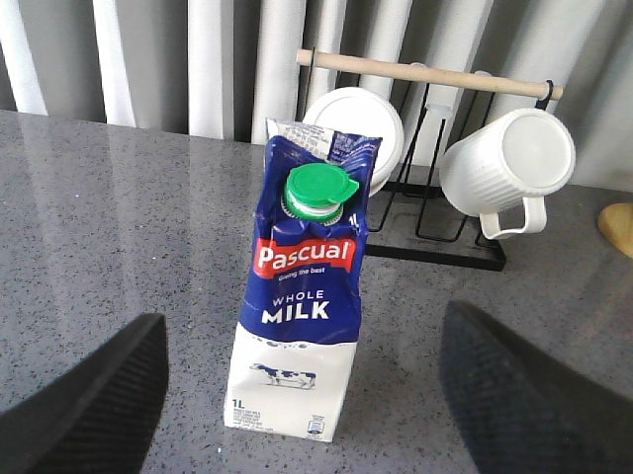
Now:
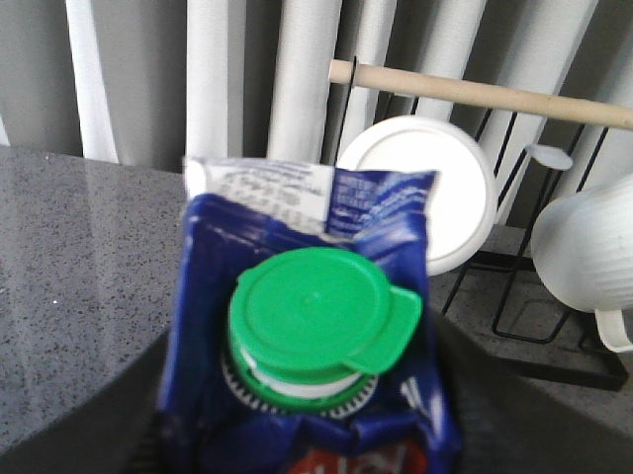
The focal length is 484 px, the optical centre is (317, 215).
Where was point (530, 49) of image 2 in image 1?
[446, 34]
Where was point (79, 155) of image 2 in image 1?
[104, 122]
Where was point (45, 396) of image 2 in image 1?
[117, 277]
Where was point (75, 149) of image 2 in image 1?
[99, 117]
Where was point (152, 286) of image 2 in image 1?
[177, 213]
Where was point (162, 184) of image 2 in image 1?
[173, 142]
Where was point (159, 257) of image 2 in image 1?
[179, 194]
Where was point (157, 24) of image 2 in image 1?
[165, 17]
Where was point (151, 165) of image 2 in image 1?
[161, 128]
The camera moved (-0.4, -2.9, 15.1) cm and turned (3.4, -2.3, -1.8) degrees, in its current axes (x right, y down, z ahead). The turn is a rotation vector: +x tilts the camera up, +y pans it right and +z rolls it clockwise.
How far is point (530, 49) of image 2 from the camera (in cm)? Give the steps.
Same point in image 1: (446, 34)
Lens distortion: small
With the camera's turn undone = (446, 34) rotated by (-3.4, 2.3, 1.8) degrees = (469, 69)
Parallax in x = 469 − 530 = -61 px
Pixels from centre = 469 − 317 = 152 px
Depth = (focal length × move right − pixels from centre × move ahead) ÷ parallax = (484 × (-0.4) − 152 × 15.1) ÷ (-61) = (-193.6 − 2295.2) ÷ (-61) = -2488.8 ÷ (-61) = 40.8 cm
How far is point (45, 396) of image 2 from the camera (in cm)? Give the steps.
Same point in image 1: (117, 277)
Lens distortion: small
With the camera's turn undone = (117, 277) rotated by (-3.4, 2.3, 1.8) degrees = (135, 299)
Parallax in y = 299 − 396 = -97 px
Pixels from centre = 299 − 215 = 84 px
Depth = (focal length × move down − pixels from centre × move ahead) ÷ parallax = (484 × (-2.9) − 84 × 15.1) ÷ (-97) = (-1403.6 − 1268.4) ÷ (-97) = -2672 ÷ (-97) = 27.5 cm
